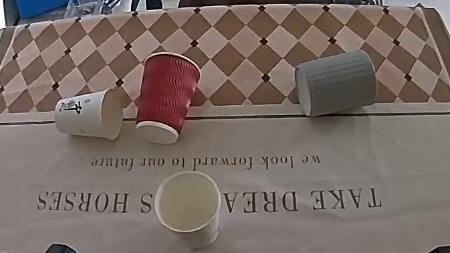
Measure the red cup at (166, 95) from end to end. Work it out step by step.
Physical size ≈ 13.0 cm
Endpoints: (159, 143), (174, 53)
Size in pixels = √((174 − 159)² + (143 − 53)²) = 91 px
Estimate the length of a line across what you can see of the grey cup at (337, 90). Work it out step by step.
Physical size ≈ 8.0 cm
Endpoints: (330, 57), (342, 111)
Size in pixels = √((342 − 330)² + (111 − 57)²) = 55 px
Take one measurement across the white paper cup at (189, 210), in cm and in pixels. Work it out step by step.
Physical size ≈ 7.5 cm
Endpoints: (154, 210), (220, 210)
Size in pixels = 220 − 154 = 66 px
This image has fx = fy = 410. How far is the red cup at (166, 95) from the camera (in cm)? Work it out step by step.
Depth = focal length × physical size / size in pixels = 410 × 13.0 / 91 = 58.6 cm
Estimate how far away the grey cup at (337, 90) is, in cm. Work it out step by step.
Depth = focal length × physical size / size in pixels = 410 × 8.0 / 55 = 59.6 cm
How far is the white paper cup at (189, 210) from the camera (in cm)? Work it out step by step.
Depth = focal length × physical size / size in pixels = 410 × 7.5 / 66 = 46.6 cm
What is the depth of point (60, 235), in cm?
51.6
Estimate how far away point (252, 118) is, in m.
0.621
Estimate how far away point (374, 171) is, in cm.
56.7
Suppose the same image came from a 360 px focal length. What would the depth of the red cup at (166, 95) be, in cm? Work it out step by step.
Depth = focal length × physical size / size in pixels = 360 × 13.0 / 91 = 51.4 cm
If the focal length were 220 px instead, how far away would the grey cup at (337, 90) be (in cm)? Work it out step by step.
Depth = focal length × physical size / size in pixels = 220 × 8.0 / 55 = 32.0 cm
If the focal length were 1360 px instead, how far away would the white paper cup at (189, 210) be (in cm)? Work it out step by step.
Depth = focal length × physical size / size in pixels = 1360 × 7.5 / 66 = 154.5 cm
